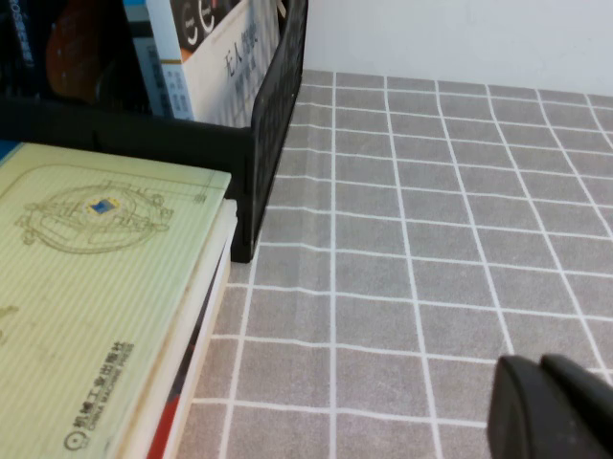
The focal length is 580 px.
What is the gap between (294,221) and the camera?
15.48 inches

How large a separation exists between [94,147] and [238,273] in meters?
0.107

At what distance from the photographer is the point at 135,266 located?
252mm

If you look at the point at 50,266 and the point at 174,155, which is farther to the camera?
the point at 174,155

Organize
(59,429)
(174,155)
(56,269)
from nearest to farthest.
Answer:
1. (59,429)
2. (56,269)
3. (174,155)

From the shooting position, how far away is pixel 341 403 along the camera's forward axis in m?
0.291

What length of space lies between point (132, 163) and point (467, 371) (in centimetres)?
21.0

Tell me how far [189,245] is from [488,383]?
0.566 feet

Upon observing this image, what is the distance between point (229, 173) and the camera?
1.028 ft

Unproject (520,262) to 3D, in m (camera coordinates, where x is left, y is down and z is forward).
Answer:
(-0.143, 0.014, 0.386)

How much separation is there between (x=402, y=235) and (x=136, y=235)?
19.2cm

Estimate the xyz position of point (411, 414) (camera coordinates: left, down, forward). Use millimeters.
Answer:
(-53, 86, 290)

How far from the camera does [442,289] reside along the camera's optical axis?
1.177 feet

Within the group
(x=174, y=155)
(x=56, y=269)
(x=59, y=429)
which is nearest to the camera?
(x=59, y=429)

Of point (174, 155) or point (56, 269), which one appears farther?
point (174, 155)

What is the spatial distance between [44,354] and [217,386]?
9.8 centimetres

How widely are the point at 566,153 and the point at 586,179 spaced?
0.120 feet

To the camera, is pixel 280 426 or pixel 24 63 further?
pixel 24 63

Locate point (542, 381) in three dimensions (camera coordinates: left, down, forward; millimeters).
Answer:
(-41, 24, 101)

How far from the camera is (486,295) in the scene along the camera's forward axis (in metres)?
0.359

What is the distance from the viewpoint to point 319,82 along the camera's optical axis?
0.552 m

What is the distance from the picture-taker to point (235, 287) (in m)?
0.341

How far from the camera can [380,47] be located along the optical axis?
0.559 meters
